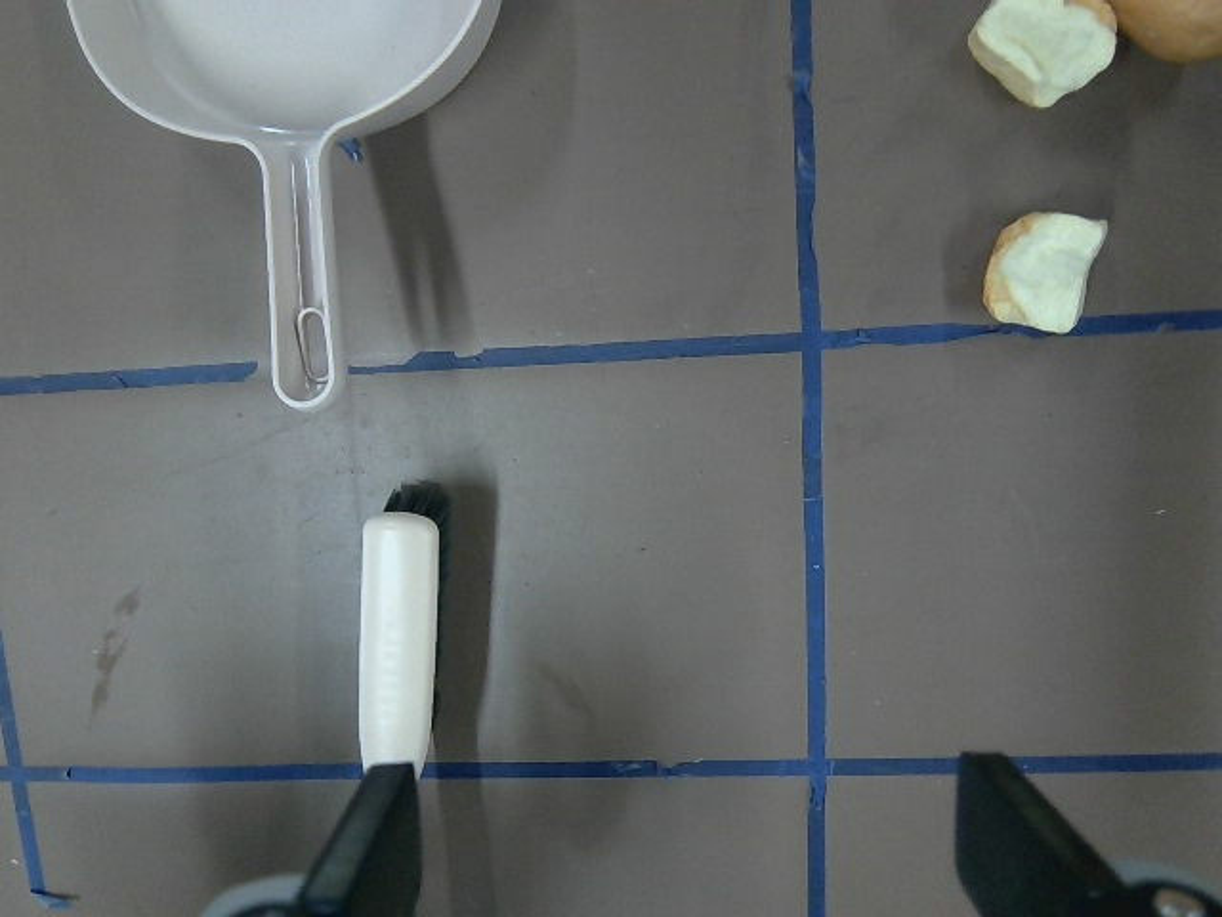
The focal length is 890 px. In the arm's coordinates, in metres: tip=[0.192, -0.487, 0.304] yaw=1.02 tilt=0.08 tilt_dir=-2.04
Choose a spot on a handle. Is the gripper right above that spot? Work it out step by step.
Handle: pixel (308, 367)
Going straight down, the gripper lands at: (689, 493)
Error right in the image: about -0.177 m
Error up in the image: about 0.073 m
Image right, in the arm's axes = (cos(yaw), sin(yaw)) = (cos(1.02), sin(1.02)) = (0.523, 0.852)
Image up, in the arm's axes = (-sin(yaw), cos(yaw)) = (-0.852, 0.523)
Move = error right * image right + error up * image up = -0.177 * (0.523, 0.852) + 0.073 * (-0.852, 0.523) = (-0.155, -0.113) m
Target = tip + move = (0.192, -0.487) + (-0.155, -0.113) = (0.037, -0.600) m
Length of the move = sqrt((-0.155)^2 + (-0.113)^2) = 0.192 m
Lined up (within 0.02 m)? 0.192 >= 0.02, so no
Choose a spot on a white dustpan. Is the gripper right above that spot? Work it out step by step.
White dustpan: pixel (277, 77)
Going straight down, the gripper lands at: (689, 493)
Error right in the image: about -0.210 m
Error up in the image: about 0.224 m
Image right, in the arm's axes = (cos(yaw), sin(yaw)) = (cos(1.02), sin(1.02)) = (0.523, 0.852)
Image up, in the arm's axes = (-sin(yaw), cos(yaw)) = (-0.852, 0.523)
Move = error right * image right + error up * image up = -0.210 * (0.523, 0.852) + 0.224 * (-0.852, 0.523) = (-0.301, -0.062) m
Target = tip + move = (0.192, -0.487) + (-0.301, -0.062) = (-0.109, -0.549) m
Length of the move = sqrt((-0.301)^2 + (-0.062)^2) = 0.307 m
Lined up (within 0.02 m)? 0.307 >= 0.02, so no
